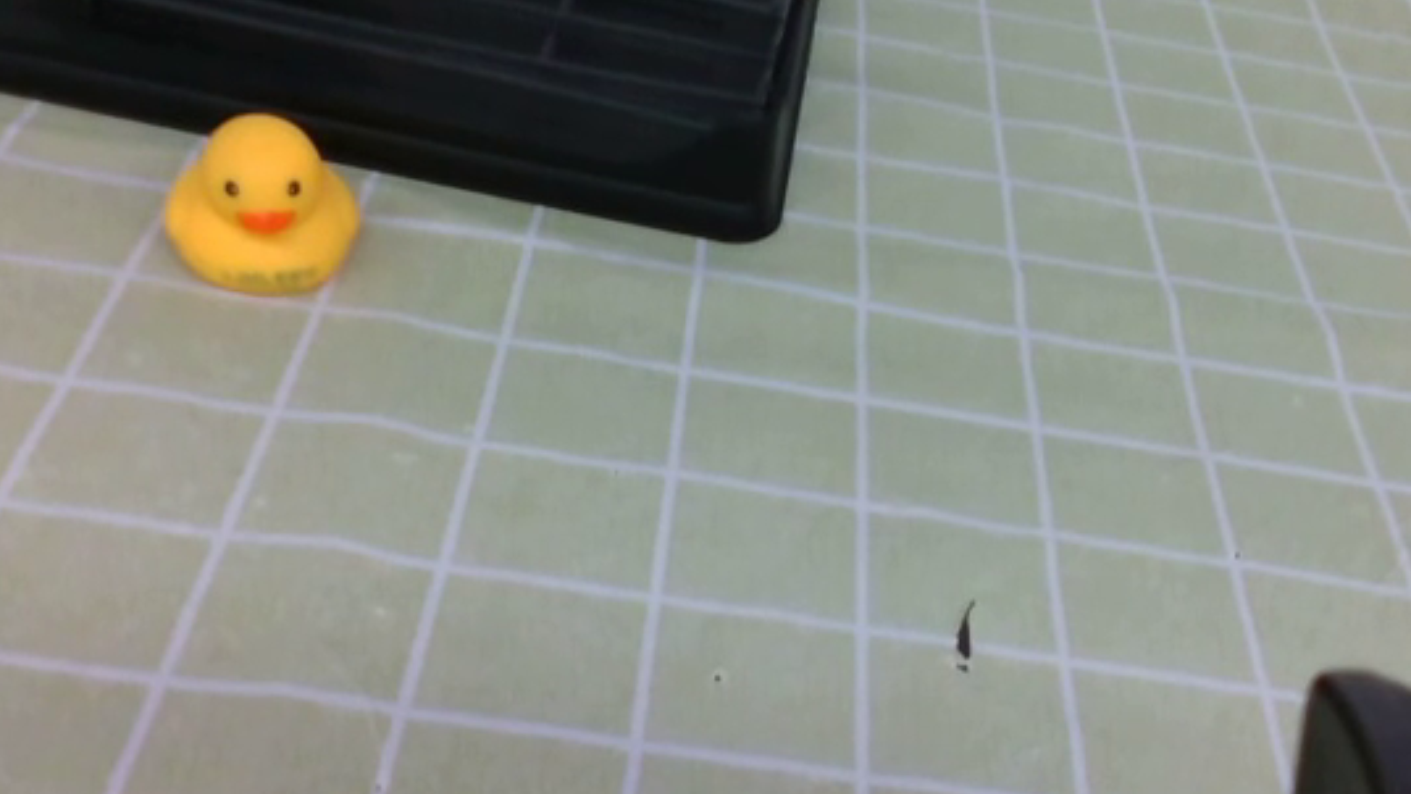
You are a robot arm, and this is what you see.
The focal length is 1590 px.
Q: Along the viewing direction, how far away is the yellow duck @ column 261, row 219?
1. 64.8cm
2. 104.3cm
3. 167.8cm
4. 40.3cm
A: 4
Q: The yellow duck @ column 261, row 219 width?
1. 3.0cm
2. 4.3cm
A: 2
